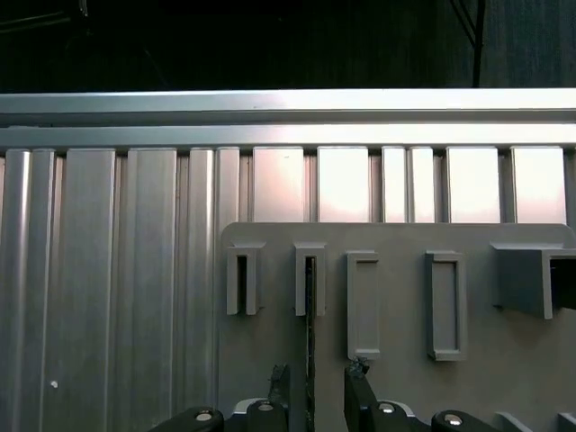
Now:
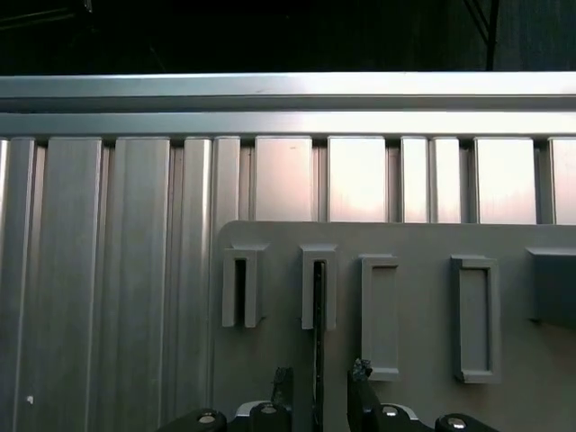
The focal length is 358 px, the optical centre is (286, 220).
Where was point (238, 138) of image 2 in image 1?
[237, 148]
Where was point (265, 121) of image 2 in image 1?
[261, 133]
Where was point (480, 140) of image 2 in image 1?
[451, 149]
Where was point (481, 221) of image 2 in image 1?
[453, 221]
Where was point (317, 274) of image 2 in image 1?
[308, 268]
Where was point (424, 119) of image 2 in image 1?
[402, 130]
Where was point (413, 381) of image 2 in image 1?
[393, 360]
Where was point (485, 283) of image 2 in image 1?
[454, 274]
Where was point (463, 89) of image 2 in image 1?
[436, 104]
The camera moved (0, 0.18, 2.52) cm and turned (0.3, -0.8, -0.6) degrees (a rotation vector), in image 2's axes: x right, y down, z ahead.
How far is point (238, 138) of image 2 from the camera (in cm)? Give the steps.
Same point in image 1: (237, 148)
Lens distortion: small
With the camera's turn undone = (237, 148) rotated by (-0.3, 0.8, 0.6) degrees = (243, 150)
Disparity in y = 150 - 138 = 12 px
Pixels from centre = 150 - 220 = -70 px
Depth = (focal length * move down - pixels from centre * move ahead) / disparity = (358 * 0.18 - (-70) * 2.52) / 12 = (64.44 - (-176.4)) / 12 = 240.84 / 12 = 20.1 cm
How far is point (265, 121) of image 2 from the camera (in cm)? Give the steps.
Same point in image 1: (261, 133)
Lens distortion: small
With the camera's turn undone = (261, 133) rotated by (-0.3, 0.8, 0.6) degrees = (267, 135)
Disparity in y = 135 - 121 = 14 px
Pixels from centre = 135 - 220 = -85 px
Depth = (focal length * move down - pixels from centre * move ahead) / disparity = (358 * 0.18 - (-85) * 2.52) / 14 = (64.44 - (-214.2)) / 14 = 278.64 / 14 = 19.9 cm
